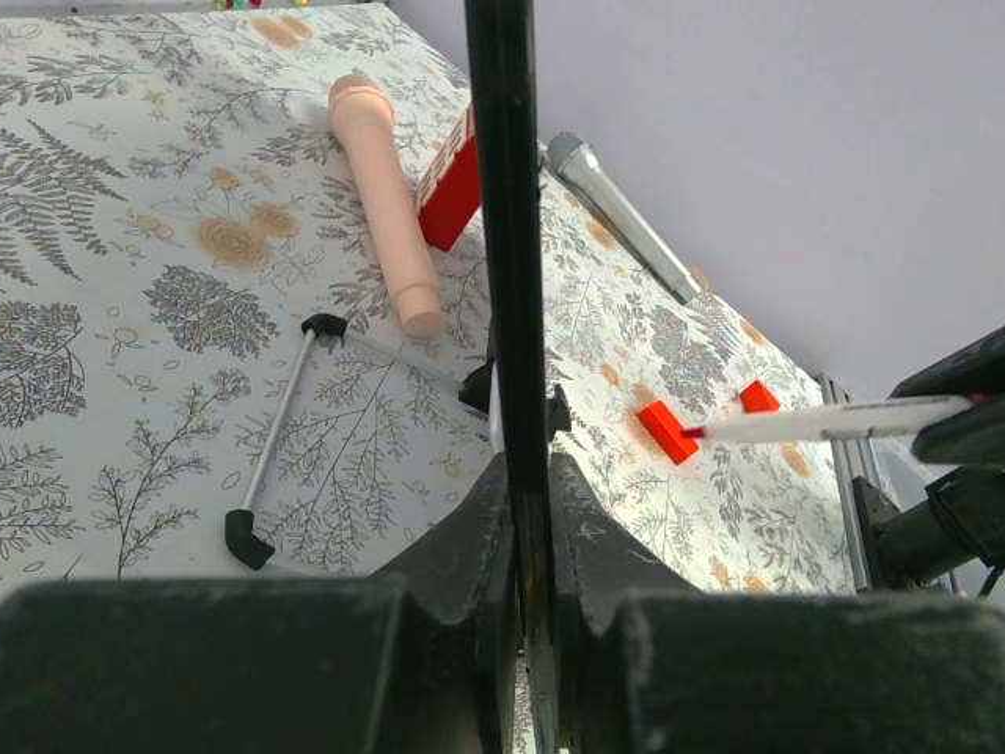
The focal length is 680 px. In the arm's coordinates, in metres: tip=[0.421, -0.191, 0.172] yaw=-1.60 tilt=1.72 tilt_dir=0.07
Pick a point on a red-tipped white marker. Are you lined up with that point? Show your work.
Red-tipped white marker: pixel (894, 417)
Going straight down, the gripper lands at: (278, 729)
Offset right in the image ≈ 0.088 m
Offset up in the image ≈ 0.032 m
Image right, in the arm's axes = (cos(yaw), sin(yaw)) = (cos(-1.60), sin(-1.60)) = (-0.029, -1.000)
Image up, in the arm's axes = (-sin(yaw), cos(yaw)) = (1.000, -0.029)
Move = offset right · image right + offset up · image up = 0.088 · (-0.029, -1.000) + 0.032 · (1.000, -0.029) = (0.029, -0.089) m
New position = tip + move = (0.421, -0.191) + (0.029, -0.089) = (0.450, -0.280) m
Length of the move = √(0.029² + (-0.089)²) = 0.094 m
Lined up (within 0.02 m)? 0.094 ≥ 0.02, so no
